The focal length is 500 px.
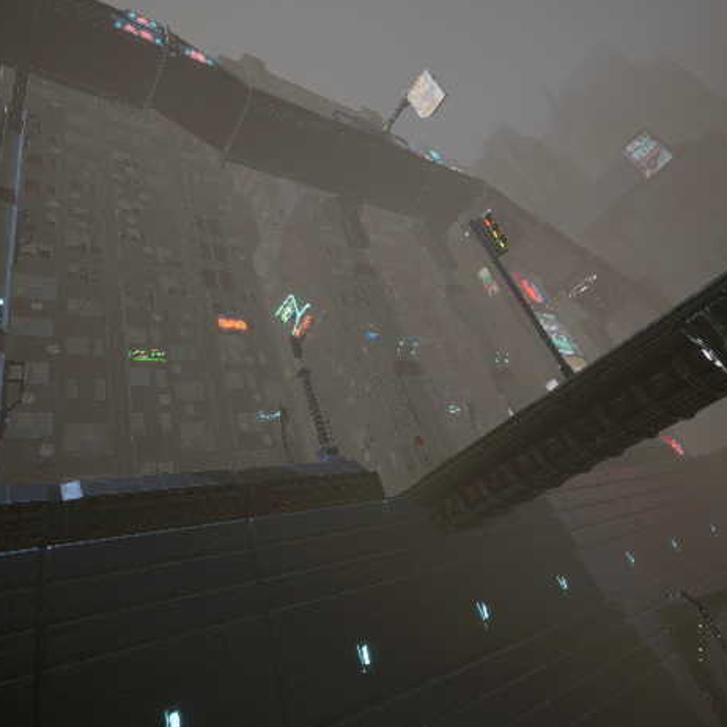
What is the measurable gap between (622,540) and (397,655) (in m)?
17.3

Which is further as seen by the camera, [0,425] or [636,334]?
[0,425]

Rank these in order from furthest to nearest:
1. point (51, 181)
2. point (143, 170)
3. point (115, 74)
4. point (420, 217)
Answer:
point (420, 217), point (143, 170), point (51, 181), point (115, 74)

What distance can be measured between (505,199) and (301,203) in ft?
66.0

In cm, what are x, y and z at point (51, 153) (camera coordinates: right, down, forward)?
(-2305, -1551, 3418)

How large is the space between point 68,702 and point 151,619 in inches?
94.5

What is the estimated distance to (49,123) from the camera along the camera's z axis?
35704 millimetres

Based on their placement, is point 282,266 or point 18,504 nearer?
point 18,504

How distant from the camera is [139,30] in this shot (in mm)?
27101

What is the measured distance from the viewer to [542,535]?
25.5 metres

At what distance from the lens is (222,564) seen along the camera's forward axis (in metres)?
16.0

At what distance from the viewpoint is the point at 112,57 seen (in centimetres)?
2878

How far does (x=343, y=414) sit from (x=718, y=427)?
6258 centimetres

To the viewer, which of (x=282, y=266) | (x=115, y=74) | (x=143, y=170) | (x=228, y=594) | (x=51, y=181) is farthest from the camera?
(x=282, y=266)

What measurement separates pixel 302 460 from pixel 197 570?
18.7 metres

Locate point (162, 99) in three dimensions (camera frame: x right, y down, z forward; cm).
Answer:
(-1383, -1816, 3201)

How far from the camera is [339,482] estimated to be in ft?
68.5

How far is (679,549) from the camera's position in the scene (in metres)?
32.3

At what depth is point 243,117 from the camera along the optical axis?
3188 cm

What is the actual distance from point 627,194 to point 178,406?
245ft

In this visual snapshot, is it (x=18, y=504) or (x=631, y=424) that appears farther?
(x=631, y=424)

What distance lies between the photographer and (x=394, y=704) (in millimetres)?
16840

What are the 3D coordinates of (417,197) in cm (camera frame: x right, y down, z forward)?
(479, -1516, 4447)
